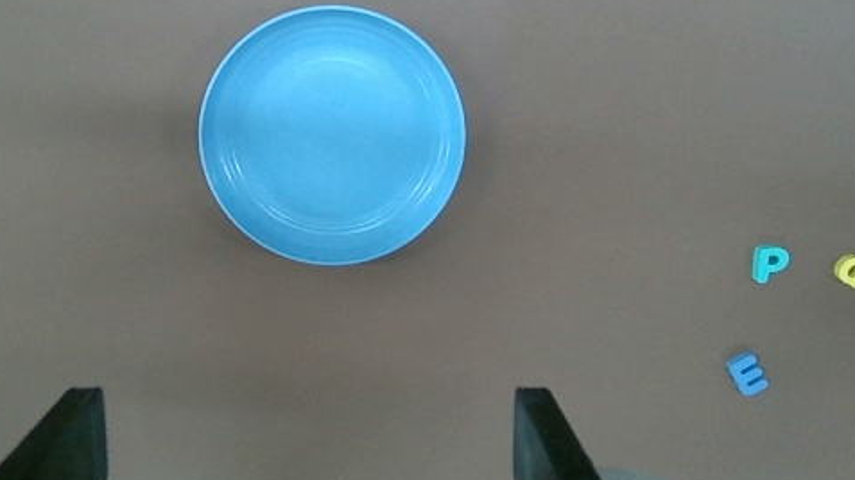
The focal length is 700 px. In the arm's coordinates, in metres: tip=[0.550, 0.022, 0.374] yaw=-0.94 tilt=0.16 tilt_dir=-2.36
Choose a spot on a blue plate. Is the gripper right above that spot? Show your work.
Blue plate: at (332, 124)
Spot straight below the gripper: (328, 100)
Gap right in the picture ≈ 0.003 m
Gap up in the picture ≈ -0.018 m
Picture right, in the arm's axes = (cos(yaw), sin(yaw)) = (cos(-0.94), sin(-0.94)) = (0.590, -0.808)
Picture up, in the arm's axes = (-sin(yaw), cos(yaw)) = (0.808, 0.590)
Move = gap right * picture right + gap up * picture up = 0.003 * (0.590, -0.808) + (-0.018) * (0.808, 0.590) = (-0.013, -0.013) m
Target = tip + move = (0.550, 0.022) + (-0.013, -0.013) = (0.537, 0.009) m
Length of the move = sqrt((-0.013)^2 + (-0.013)^2) = 0.018 m
Lined up (within 0.02 m)? 0.018 < 0.02, so yes
